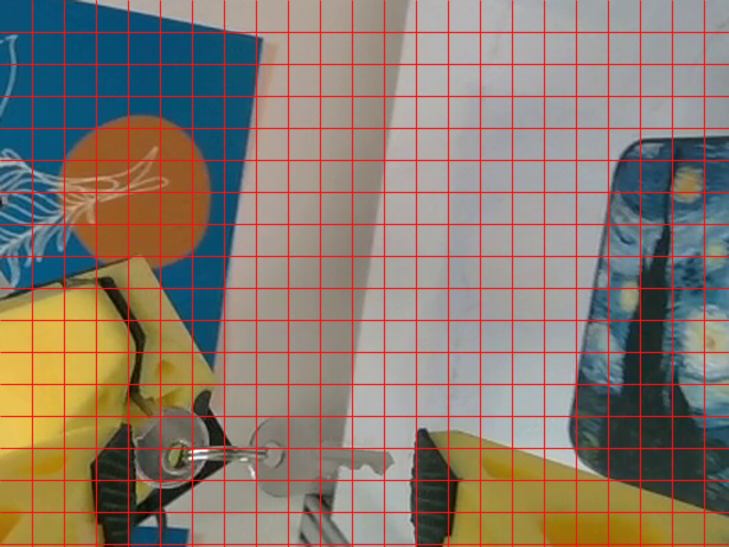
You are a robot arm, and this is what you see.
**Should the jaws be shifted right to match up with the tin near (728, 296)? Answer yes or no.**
Yes.

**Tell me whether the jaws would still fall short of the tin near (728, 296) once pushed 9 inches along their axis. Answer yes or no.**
No.

